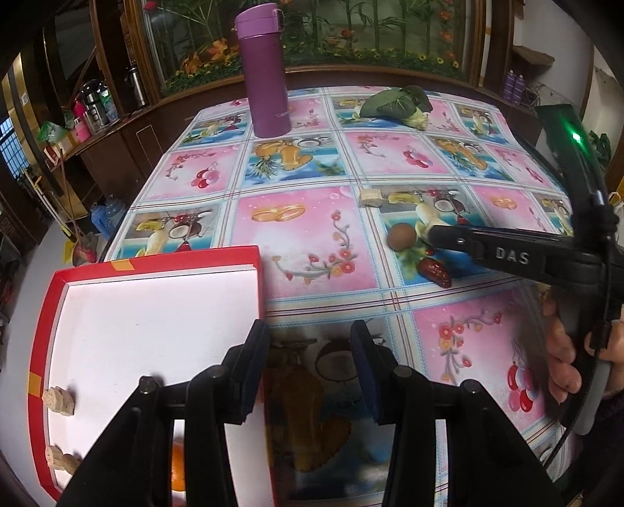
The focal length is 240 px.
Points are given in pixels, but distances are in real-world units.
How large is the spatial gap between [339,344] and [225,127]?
0.435m

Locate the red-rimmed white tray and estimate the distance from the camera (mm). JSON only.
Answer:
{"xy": [155, 319], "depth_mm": 165}

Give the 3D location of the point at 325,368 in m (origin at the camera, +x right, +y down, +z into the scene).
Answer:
(0.010, 0.070, 0.149)

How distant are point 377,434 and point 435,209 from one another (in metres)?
0.219

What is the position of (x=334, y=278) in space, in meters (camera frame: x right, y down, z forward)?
(0.020, 0.012, 0.190)

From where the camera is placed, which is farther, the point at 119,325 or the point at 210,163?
the point at 210,163

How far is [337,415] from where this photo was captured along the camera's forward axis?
130 mm

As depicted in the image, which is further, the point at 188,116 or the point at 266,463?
the point at 188,116

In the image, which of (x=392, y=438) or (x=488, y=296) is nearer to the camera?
(x=392, y=438)

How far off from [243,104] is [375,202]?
0.420m

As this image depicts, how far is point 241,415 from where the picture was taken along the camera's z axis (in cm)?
6.7

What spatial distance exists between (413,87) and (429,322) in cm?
40.1

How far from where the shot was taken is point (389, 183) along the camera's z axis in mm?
255

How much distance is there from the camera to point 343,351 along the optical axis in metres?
0.155

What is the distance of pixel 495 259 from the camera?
9.9 centimetres

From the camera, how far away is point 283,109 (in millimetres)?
317

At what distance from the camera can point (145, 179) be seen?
113.6 centimetres

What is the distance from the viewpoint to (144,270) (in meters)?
0.180
